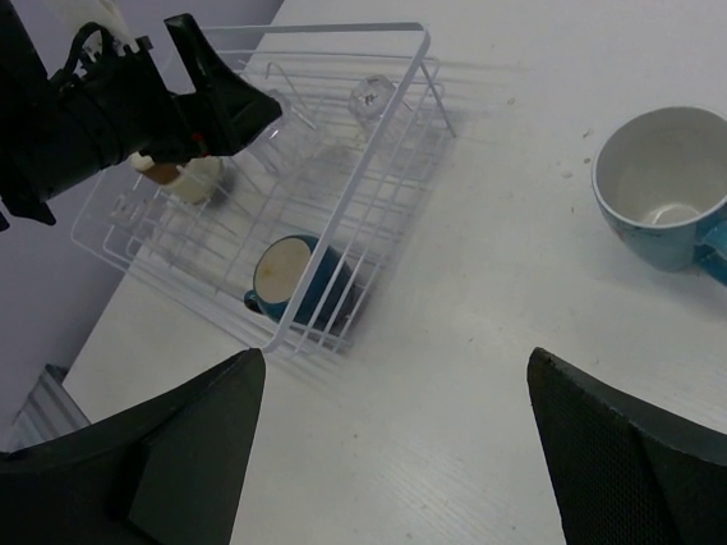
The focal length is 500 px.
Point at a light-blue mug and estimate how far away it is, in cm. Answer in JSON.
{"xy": [670, 173], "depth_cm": 33.8}
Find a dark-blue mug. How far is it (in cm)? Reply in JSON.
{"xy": [283, 262], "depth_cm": 43.3}
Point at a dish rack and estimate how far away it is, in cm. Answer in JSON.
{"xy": [326, 64], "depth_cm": 64.9}
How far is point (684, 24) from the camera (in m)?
0.418
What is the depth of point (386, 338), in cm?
45.9
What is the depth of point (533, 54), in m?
0.488
